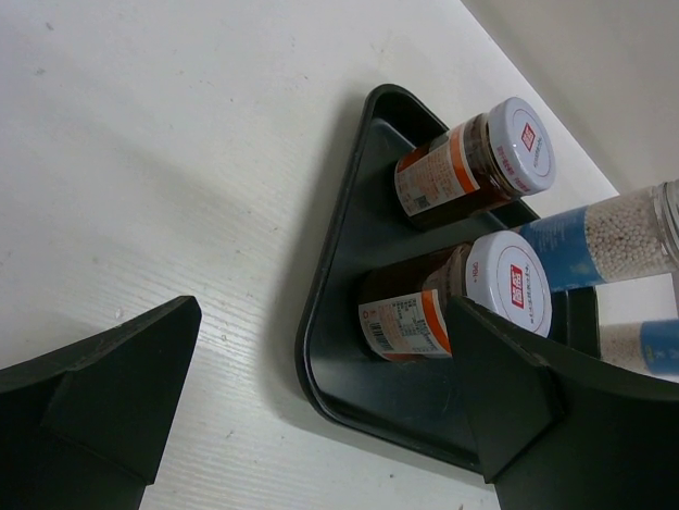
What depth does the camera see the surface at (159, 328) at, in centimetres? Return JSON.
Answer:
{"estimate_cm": 11.8}
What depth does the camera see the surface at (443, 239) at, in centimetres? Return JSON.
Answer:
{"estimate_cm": 34.2}
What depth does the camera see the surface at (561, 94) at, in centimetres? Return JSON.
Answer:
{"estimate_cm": 57.2}
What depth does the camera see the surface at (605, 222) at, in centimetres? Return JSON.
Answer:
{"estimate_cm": 28.4}
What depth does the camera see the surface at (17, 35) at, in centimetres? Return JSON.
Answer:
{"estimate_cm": 18.1}
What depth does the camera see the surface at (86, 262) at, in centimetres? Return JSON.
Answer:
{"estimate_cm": 17.7}
